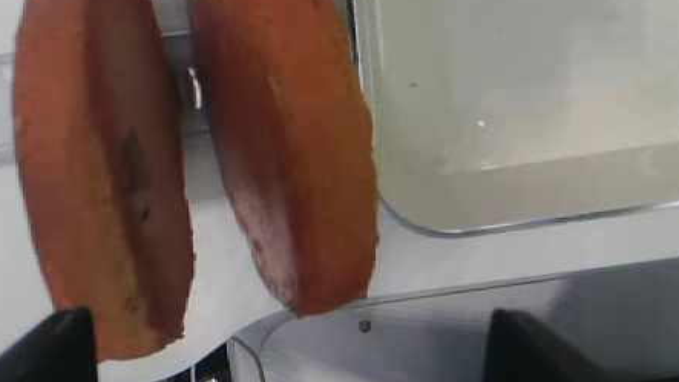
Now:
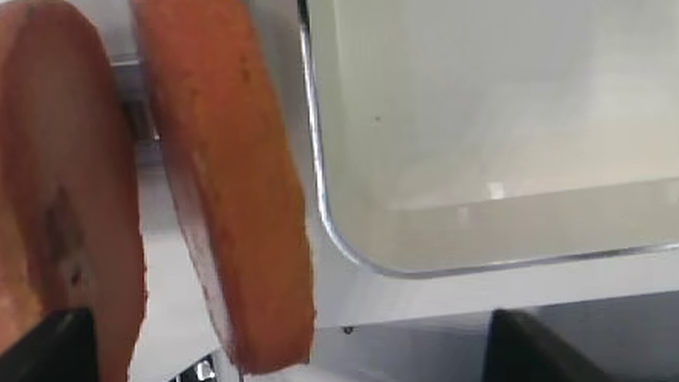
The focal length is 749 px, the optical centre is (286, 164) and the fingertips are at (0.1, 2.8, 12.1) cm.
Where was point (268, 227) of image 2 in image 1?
[339, 147]
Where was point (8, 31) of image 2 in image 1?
out of view
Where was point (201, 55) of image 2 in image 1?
out of view
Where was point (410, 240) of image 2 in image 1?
[443, 201]
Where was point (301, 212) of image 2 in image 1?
[368, 134]
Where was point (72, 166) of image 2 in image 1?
[138, 113]
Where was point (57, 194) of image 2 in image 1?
[129, 133]
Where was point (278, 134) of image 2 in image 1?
[346, 59]
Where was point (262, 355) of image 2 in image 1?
[326, 285]
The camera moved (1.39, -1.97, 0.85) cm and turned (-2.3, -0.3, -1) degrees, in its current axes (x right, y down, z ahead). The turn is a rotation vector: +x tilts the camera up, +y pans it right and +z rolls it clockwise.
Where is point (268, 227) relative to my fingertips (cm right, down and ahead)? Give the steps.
Same point in image 1: (339, 147)
Lens distortion: small
With the camera's turn undone = (339, 147) rotated by (2.3, 0.3, 1) degrees = (344, 118)
Disparity in y = 118 − 227 = -109 px
Pixels from centre = 118 − 164 = -46 px
Depth = (focal length × move down − pixels from centre × move ahead) / disparity = (749 × (-1.97) − (-46) × 0.85) / (-109) = (-1475.53 − (-39.1)) / (-109) = -1436.43 / (-109) = 13.2 cm
Right of the camera = (x − centre x) × depth / focal length = (268 − 286) × 13.2 / 749 = -0.3 cm
Down from the camera = (y − centre y) × depth / focal length = (227 − 164) × 13.2 / 749 = 1.1 cm
From the fingertips = (right, down, depth) − fingertips = (-0.3, 1.1, 13.2) − (0.1, 2.8, 12.1) = (-0.4, -1.7, 1.1) cm
Between the fingers? no
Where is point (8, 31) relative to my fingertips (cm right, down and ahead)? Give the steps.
Same point in image 1: out of view, so can't triangulate
Depth ≈ 14.9 cm
Right of the camera = (x − centre x) × depth / focal length = (8 − 286) × 14.9 / 749 = -5.5 cm
Down from the camera = (y − centre y) × depth / focal length = (31 − 164) × 14.9 / 749 = -2.6 cm
From the fingertips = (right, down, depth) − fingertips = (-5.5, -2.6, 14.9) − (0.1, 2.8, 12.1) = (-5.6, -5.4, 2.8) cm
Between the fingers? no
